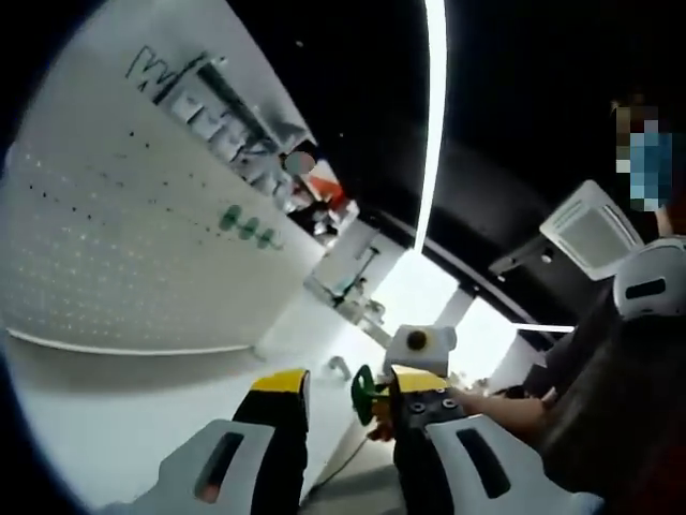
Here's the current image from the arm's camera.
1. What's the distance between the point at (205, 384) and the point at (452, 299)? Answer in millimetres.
5517 millimetres
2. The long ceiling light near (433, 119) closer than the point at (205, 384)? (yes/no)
no
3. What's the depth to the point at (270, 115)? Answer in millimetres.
2496 millimetres
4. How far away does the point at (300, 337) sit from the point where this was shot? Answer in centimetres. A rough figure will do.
96 centimetres
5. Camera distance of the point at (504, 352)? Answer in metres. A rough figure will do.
4.30 metres
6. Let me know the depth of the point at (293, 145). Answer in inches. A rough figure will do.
101 inches
